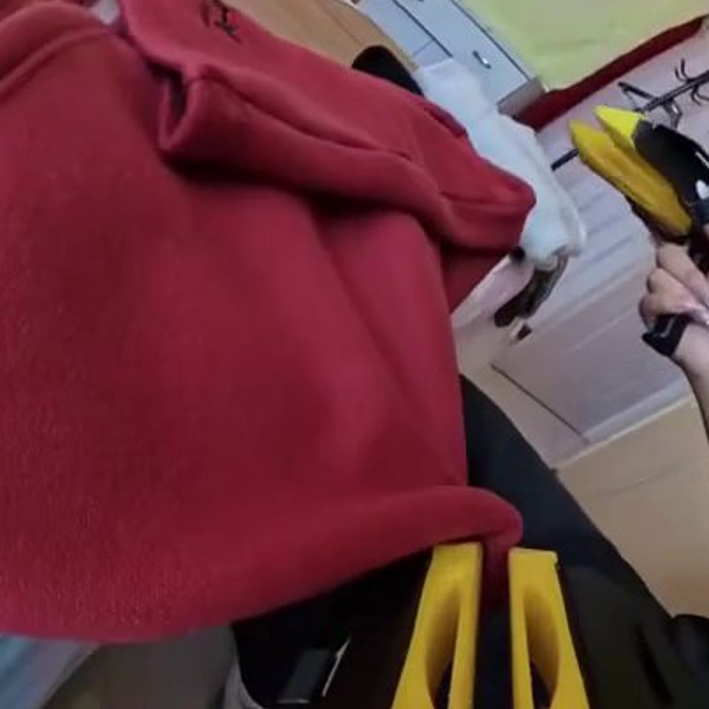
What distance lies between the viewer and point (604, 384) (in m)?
2.598

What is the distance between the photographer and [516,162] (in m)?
0.736

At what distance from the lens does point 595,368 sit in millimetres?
2514

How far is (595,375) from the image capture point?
2.559m

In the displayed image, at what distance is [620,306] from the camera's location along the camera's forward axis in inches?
86.68

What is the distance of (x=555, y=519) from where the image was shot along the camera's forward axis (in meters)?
0.357

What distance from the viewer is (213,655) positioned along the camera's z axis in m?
0.961
